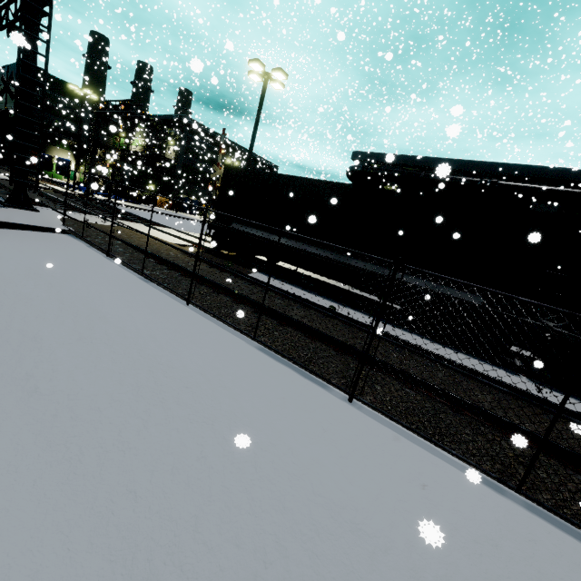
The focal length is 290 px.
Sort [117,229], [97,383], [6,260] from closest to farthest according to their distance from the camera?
[97,383] < [6,260] < [117,229]

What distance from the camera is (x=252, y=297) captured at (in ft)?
26.8

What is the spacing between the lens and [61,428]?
299cm

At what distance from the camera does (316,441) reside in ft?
10.9

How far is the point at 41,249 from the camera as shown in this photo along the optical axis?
26.0 feet

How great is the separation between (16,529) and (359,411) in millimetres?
3633

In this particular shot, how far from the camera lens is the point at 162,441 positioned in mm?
2906

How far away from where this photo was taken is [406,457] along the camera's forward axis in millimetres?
3453

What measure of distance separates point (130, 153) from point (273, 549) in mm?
67858

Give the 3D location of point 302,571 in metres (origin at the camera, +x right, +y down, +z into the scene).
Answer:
(0.09, 2.03, 2.10)

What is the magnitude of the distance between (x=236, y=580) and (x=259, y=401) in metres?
1.82

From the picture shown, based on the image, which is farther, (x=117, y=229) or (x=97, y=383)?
(x=117, y=229)

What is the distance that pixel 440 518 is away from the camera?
2.74 m

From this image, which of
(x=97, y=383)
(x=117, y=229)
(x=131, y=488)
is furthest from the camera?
(x=117, y=229)

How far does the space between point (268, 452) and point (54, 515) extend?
5.76 ft

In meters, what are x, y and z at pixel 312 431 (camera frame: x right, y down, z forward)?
(0.27, 1.69, 3.47)

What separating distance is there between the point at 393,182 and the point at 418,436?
87.3 ft

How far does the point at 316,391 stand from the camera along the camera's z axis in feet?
14.4

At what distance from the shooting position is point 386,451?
11.4 ft

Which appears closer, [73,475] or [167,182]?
[73,475]

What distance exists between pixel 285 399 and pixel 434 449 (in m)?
2.03

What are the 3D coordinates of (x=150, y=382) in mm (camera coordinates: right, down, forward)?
(-1738, 1142, 3600)

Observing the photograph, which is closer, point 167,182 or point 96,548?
point 96,548
